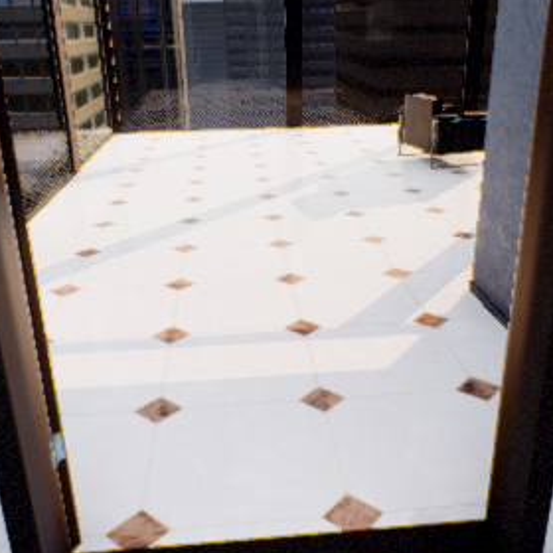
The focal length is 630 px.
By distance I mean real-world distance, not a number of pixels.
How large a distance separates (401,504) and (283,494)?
1.42 ft

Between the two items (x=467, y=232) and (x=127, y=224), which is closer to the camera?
(x=467, y=232)

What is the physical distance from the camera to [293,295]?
4079 millimetres

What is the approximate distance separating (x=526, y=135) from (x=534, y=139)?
64.8 inches

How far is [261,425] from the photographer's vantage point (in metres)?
2.77

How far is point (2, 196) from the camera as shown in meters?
1.63

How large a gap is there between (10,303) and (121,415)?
1.33 meters

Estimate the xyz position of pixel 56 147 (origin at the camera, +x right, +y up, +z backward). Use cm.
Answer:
(-2326, 1374, -6716)

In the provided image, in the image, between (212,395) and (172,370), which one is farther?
(172,370)

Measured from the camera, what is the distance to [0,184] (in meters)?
1.62

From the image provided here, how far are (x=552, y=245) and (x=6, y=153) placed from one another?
4.73ft

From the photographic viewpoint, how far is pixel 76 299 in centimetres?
410

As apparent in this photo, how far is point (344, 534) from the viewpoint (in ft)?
7.09

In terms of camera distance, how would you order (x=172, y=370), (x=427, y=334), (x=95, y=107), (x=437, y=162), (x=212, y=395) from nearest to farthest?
(x=212, y=395)
(x=172, y=370)
(x=427, y=334)
(x=437, y=162)
(x=95, y=107)

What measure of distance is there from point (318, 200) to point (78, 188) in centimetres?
268

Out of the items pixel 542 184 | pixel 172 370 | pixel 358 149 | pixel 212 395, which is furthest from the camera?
pixel 358 149

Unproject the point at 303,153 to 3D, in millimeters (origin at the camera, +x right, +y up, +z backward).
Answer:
(369, 1681, -8552)

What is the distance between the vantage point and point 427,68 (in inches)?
2563

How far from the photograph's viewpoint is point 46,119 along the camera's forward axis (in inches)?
2599

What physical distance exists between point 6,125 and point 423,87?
68980mm

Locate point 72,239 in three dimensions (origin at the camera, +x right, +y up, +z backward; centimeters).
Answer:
(-168, 31, -524)

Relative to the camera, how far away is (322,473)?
97.1 inches

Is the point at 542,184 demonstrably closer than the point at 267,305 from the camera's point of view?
Yes
